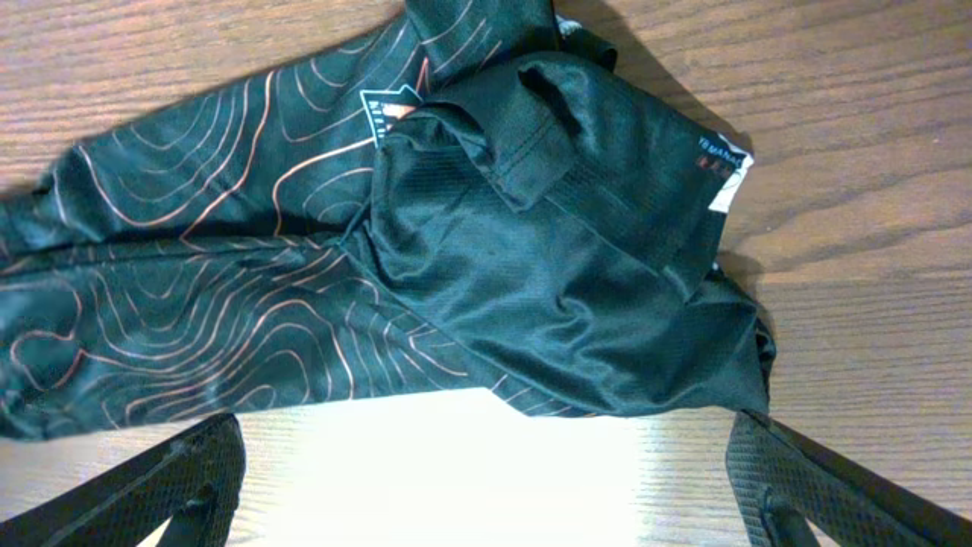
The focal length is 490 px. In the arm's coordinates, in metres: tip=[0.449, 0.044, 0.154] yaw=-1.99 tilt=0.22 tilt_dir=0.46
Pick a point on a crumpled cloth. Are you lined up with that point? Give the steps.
Crumpled cloth: pixel (547, 259)
Spot straight below the gripper: (533, 270)
Error right in the image ≈ 0.006 m
Error up in the image ≈ 0.006 m
Image right, in the arm's axes = (cos(yaw), sin(yaw)) = (cos(-1.99), sin(-1.99)) = (-0.407, -0.913)
Image up, in the arm's axes = (-sin(yaw), cos(yaw)) = (0.913, -0.407)
Move = error right × image right + error up × image up = 0.006 × (-0.407, -0.913) + 0.006 × (0.913, -0.407) = (0.003, -0.008) m
Target = tip + move = (0.449, 0.044) + (0.003, -0.008) = (0.452, 0.036) m
Distance to move = √(0.003² + (-0.008)²) = 0.009 m
Lined up (within 0.02 m)? 0.009 < 0.02, so yes
